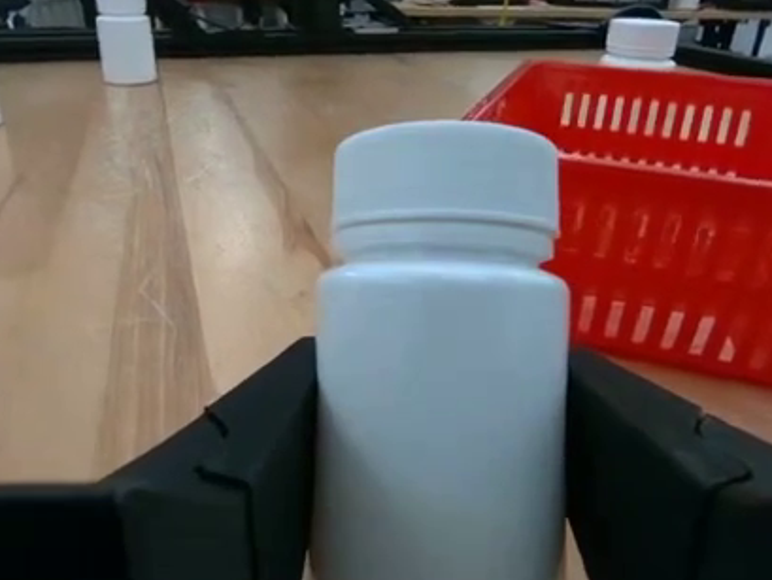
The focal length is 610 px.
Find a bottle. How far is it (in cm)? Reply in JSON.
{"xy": [444, 308], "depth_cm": 7.9}
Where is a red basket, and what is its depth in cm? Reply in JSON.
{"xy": [757, 221], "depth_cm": 13.4}
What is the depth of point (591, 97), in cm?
26.6
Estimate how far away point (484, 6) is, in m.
2.342
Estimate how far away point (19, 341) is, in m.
0.168
